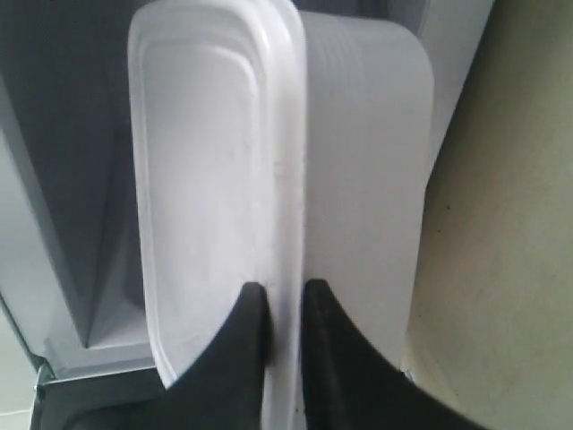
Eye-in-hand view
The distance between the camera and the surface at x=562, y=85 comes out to 18cm.
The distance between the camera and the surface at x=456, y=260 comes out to 27cm.
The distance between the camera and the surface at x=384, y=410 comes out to 6cm.
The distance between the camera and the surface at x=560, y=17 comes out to 18cm.
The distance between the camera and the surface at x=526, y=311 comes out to 22cm.
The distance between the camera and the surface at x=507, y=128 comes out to 22cm.
